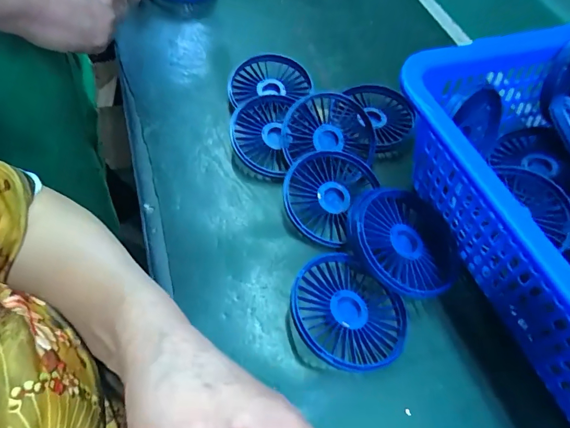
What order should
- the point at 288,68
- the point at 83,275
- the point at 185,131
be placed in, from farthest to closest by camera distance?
the point at 288,68 > the point at 185,131 > the point at 83,275

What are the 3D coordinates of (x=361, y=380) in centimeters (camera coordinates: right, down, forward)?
(5.4, 11.8, 28.4)

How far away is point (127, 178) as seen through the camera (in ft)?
3.885

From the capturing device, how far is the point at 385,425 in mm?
270

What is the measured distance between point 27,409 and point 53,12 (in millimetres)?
290

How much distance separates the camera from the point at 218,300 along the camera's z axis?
305mm

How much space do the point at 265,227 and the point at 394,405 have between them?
0.165 metres

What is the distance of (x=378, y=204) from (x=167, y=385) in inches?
8.22

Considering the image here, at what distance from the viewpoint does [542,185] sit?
1.095 ft

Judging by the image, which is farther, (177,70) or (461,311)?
(177,70)

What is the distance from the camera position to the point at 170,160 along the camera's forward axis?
376 millimetres

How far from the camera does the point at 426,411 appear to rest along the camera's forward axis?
0.905ft

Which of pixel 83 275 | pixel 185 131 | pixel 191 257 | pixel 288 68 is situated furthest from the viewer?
pixel 288 68

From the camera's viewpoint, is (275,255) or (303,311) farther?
(275,255)

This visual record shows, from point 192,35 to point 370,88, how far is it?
0.233 m

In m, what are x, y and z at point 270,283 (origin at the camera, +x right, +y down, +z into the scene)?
(-0.011, 0.055, 0.317)

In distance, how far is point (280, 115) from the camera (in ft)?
1.312

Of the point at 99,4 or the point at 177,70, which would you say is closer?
the point at 99,4

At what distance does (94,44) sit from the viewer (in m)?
0.347

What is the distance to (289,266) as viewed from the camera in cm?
32.3

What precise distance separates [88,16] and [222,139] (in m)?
0.149

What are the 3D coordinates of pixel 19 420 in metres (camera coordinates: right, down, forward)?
(-0.117, 0.091, 0.176)

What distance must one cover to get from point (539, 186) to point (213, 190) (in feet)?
0.917
